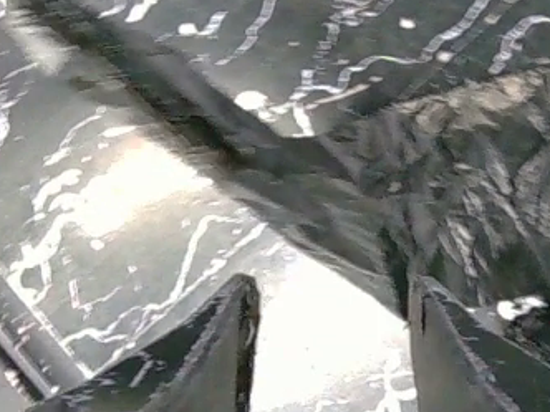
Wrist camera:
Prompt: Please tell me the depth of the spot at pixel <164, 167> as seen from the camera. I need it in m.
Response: Roughly 0.394m.

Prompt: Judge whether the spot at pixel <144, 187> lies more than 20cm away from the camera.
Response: yes

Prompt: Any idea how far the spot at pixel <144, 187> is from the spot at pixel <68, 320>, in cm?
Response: I get 10.1cm.

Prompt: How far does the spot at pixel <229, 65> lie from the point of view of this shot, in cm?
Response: Roughly 37.6cm.

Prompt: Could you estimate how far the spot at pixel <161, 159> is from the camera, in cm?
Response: The depth is 39.4cm.

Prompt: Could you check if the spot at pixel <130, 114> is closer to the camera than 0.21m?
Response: no

